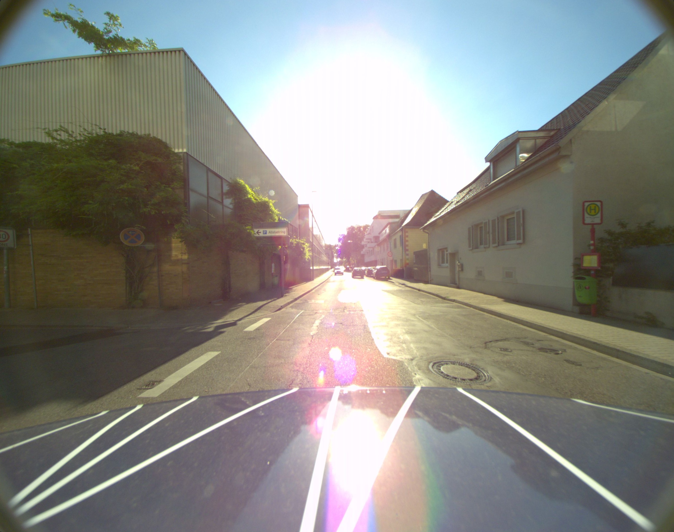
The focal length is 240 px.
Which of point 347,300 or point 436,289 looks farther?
point 436,289

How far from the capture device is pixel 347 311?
29.0ft

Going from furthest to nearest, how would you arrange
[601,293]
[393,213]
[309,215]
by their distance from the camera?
1. [393,213]
2. [309,215]
3. [601,293]

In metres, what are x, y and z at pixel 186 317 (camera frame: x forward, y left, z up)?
(7.87, 5.07, -1.60)

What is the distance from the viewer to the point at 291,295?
1343 cm

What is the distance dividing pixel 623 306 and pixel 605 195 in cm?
321

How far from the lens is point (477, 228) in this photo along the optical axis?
11986 millimetres

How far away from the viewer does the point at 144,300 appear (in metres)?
8.24

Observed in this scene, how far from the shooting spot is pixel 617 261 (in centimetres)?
632

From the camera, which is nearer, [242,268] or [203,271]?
[203,271]

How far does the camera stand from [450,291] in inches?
515

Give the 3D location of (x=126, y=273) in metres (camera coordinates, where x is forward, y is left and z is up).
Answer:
(8.04, 7.21, -0.16)

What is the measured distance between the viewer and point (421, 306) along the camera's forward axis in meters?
9.38

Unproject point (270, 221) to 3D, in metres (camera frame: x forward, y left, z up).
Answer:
(13.37, 3.82, 2.67)

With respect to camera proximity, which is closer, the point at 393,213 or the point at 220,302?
the point at 220,302

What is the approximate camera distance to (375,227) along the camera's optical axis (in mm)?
58956

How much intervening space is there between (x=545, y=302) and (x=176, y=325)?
1159 cm

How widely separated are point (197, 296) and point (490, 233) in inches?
487

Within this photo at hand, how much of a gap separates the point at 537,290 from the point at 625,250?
2.47 metres

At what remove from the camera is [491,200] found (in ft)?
34.3

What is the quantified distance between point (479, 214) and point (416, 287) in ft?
19.5

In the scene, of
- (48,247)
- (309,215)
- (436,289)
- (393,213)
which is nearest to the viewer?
(48,247)

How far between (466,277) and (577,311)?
652cm
